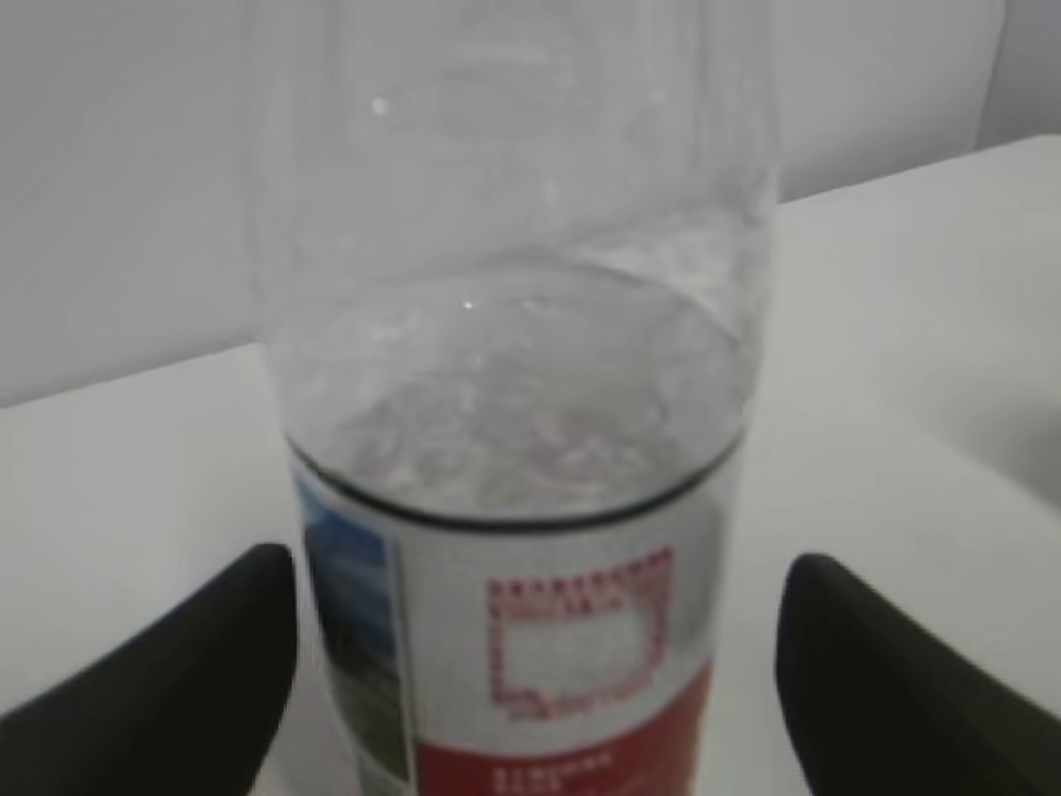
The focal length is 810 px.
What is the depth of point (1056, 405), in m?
0.317
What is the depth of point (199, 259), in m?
0.361
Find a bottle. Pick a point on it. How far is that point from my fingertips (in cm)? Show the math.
Where the fingertips would meet: at (548, 611), depth ~ 12.0 cm
Bottle: at (509, 198), depth ~ 43.8 cm
Forward = object depth - fingertip depth = 43.8 - 12.0 = 31.8 cm
Right of the fingertips ~ -1.4 cm
Down from the fingertips ~ -12.8 cm
Distance = sqrt(forward**2 + right**2 + down**2) = sqrt(31.8**2 + (-1.4)**2 + (-12.8)**2) = 34.3 cm
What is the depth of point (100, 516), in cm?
26.2
